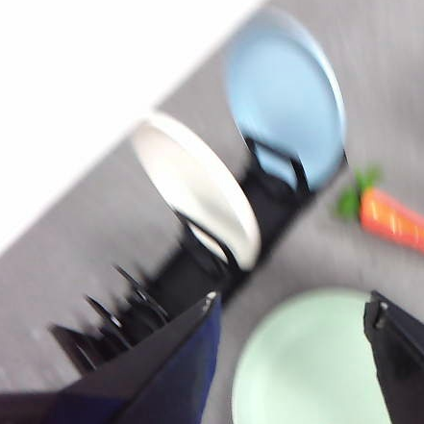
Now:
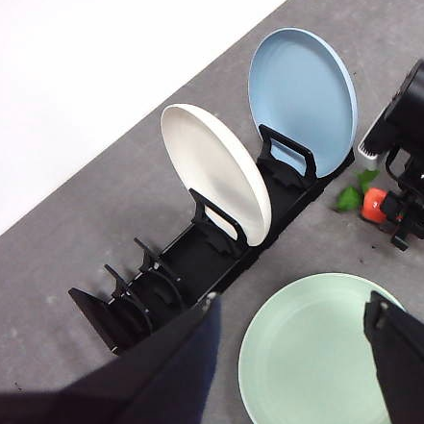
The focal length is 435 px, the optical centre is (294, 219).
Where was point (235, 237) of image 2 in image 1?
[223, 258]
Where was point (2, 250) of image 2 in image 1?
out of view
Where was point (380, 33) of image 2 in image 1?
[369, 26]
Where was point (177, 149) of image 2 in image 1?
[156, 168]
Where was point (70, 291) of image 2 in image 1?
[53, 330]
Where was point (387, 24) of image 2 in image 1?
[377, 16]
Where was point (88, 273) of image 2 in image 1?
[75, 304]
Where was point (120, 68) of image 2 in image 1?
[97, 83]
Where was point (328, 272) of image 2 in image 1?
[325, 291]
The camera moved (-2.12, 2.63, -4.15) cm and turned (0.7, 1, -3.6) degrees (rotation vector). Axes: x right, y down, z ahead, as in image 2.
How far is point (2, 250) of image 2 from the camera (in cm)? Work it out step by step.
Same point in image 1: out of view, so can't triangulate
Depth by eye ~ 72.5 cm
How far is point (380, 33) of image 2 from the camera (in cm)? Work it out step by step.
Same point in image 1: (369, 26)
Lens distortion: small
Without the rotation = (369, 26) rotated by (-0.7, -1, 3.6) degrees = (373, 38)
Shift in x = 373 - 380 = -7 px, too small to triangulate
Depth by eye ~ 81.6 cm
